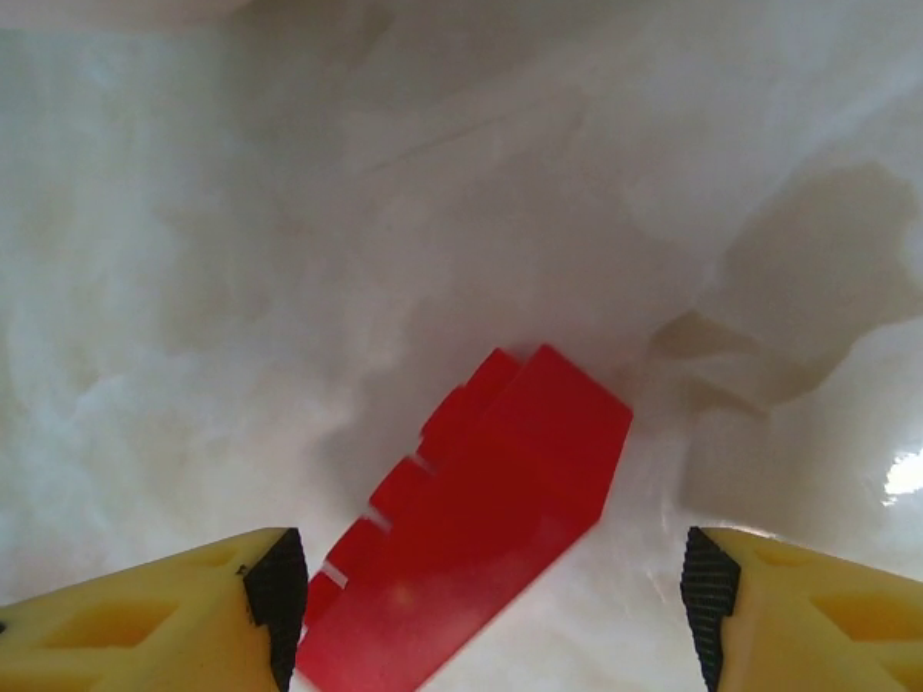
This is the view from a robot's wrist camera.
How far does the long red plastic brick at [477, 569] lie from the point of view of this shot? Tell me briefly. Roughly 8.1 cm from the viewpoint.
